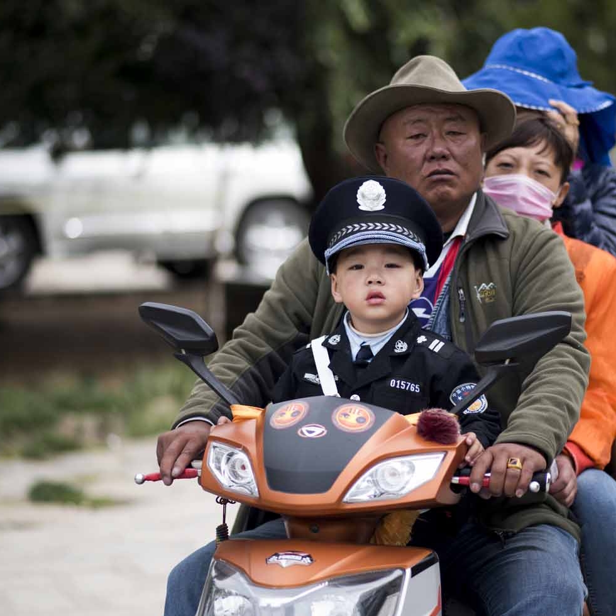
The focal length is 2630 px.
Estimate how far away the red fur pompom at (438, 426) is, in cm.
477.3
